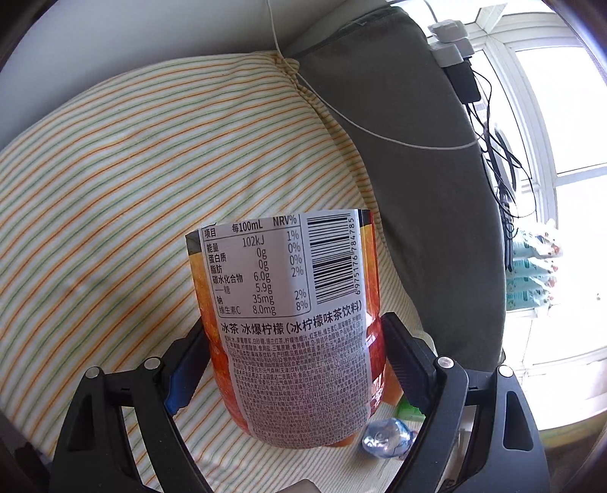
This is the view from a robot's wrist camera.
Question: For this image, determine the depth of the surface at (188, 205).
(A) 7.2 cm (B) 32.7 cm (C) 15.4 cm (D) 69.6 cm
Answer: C

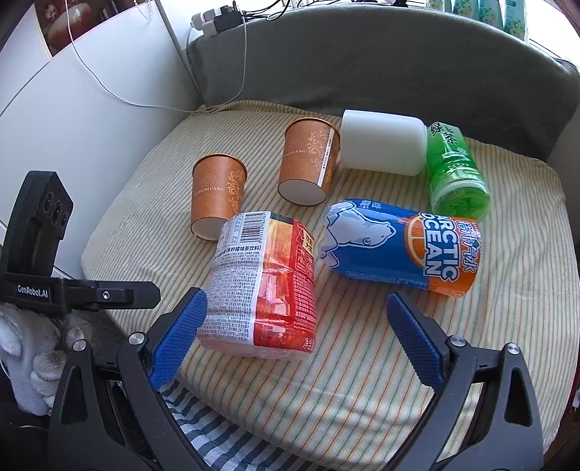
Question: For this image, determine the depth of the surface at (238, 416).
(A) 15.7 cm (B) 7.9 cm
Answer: A

